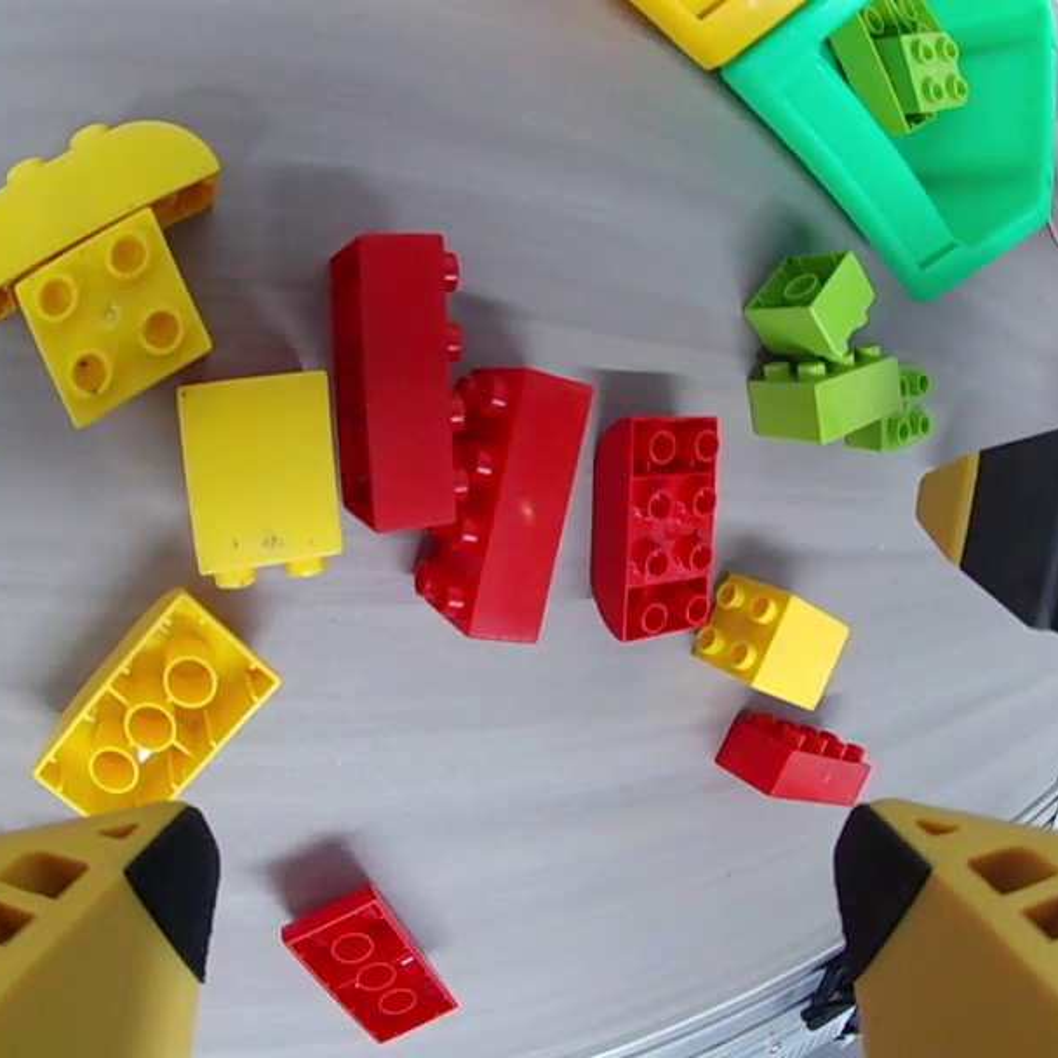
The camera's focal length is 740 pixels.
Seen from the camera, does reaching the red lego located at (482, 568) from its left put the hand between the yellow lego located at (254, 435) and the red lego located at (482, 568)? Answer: yes
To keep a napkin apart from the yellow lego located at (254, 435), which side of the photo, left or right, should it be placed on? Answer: right
